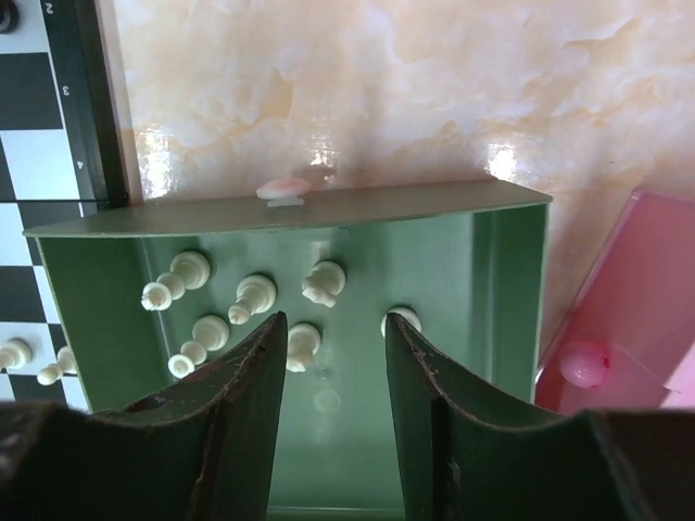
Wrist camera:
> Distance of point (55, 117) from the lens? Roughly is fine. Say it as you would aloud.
seven inches
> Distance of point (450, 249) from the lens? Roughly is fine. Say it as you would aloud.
eight inches
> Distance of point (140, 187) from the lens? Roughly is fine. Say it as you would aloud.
eight inches
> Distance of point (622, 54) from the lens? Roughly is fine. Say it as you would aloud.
seven inches
